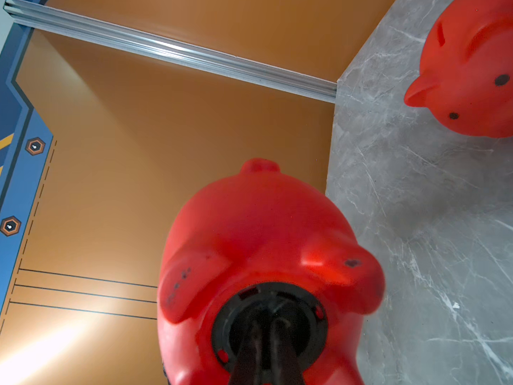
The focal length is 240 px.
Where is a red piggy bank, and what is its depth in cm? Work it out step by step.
Pixel: (263, 240)
Endpoints: (159, 286), (385, 286)
Apparent span = 385 - 159 = 226 px
Real span: about 7.0 cm
Depth = focal length * real span / apparent span = 240 * 7.0 / 226 = 7.4 cm
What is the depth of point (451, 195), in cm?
27.6
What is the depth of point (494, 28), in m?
0.154
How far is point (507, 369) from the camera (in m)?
0.199
